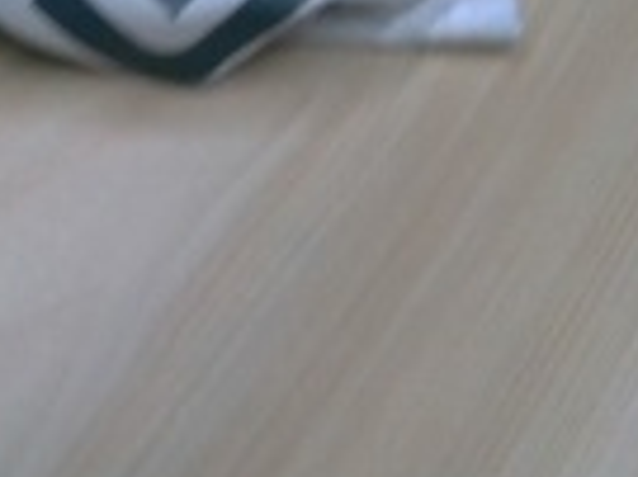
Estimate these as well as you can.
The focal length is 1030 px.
Checking the point at (158, 408) against the point at (465, 238), the farther from the camera turns out to be the point at (465, 238).
The z-distance from the camera to the point at (493, 366) is twenty centimetres.
The point at (200, 276) is at a depth of twenty centimetres.
The point at (158, 408) and the point at (465, 238) sit about seven centimetres from each other.
In camera coordinates, the point at (597, 394) has a depth of twenty centimetres.
The point at (210, 266) has a depth from the camera of twenty-one centimetres.
